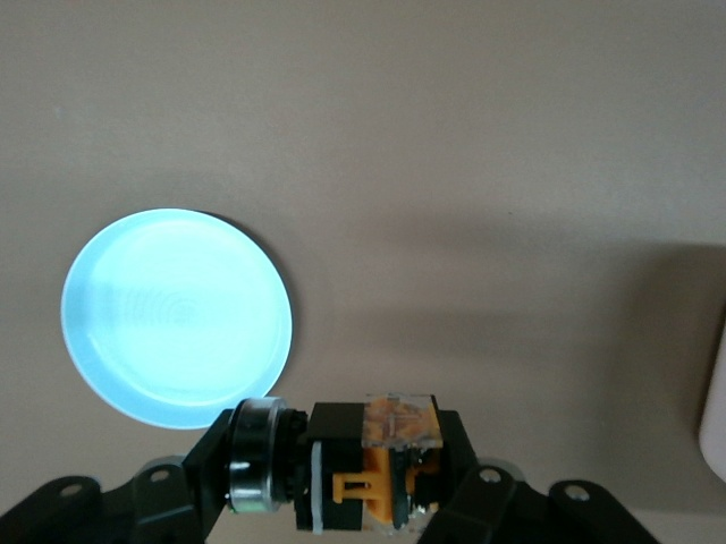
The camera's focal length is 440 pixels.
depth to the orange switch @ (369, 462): 12.7 centimetres
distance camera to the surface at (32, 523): 9.2 centimetres
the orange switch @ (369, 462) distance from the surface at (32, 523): 7.9 centimetres
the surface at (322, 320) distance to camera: 37.6 centimetres
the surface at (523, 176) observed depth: 35.8 centimetres
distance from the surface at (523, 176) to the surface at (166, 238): 29.5 centimetres
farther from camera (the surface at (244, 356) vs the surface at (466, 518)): the surface at (244, 356)
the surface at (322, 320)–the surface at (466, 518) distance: 29.4 centimetres
